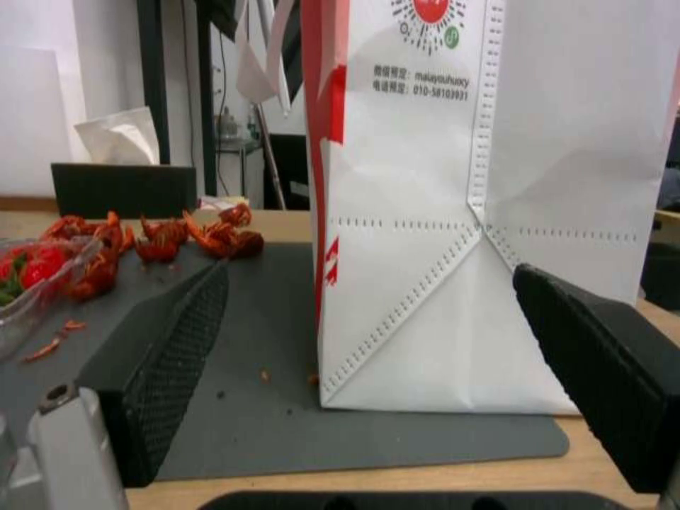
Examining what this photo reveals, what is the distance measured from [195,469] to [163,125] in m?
0.873

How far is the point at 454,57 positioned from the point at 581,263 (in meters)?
0.128

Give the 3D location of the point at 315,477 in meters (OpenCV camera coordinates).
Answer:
(-0.015, 0.095, 0.191)

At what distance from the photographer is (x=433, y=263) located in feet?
0.707

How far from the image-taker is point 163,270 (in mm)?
431

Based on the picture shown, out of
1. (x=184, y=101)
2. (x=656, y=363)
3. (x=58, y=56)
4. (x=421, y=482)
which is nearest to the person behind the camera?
(x=656, y=363)

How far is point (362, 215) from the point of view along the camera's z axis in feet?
0.680

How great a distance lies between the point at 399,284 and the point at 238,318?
18.5 cm

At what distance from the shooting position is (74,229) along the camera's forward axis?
0.460 m

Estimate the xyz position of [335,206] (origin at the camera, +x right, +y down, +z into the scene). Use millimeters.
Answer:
(-4, -21, 205)

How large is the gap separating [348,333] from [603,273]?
16.6 centimetres

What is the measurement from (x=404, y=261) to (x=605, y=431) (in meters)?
0.136

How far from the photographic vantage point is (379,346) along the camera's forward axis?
22.3 cm

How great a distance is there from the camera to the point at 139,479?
0.075 meters

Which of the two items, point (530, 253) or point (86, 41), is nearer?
point (530, 253)

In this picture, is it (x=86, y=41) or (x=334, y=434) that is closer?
(x=334, y=434)

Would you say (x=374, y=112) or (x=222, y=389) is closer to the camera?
(x=374, y=112)

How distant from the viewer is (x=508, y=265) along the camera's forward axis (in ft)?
0.717

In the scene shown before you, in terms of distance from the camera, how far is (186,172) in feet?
2.233

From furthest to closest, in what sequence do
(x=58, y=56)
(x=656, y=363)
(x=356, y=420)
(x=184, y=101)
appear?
(x=184, y=101) → (x=58, y=56) → (x=356, y=420) → (x=656, y=363)

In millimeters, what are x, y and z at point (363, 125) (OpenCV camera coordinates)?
(12, -55, 198)

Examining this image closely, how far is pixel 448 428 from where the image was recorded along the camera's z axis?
227mm

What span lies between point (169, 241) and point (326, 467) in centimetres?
37.8
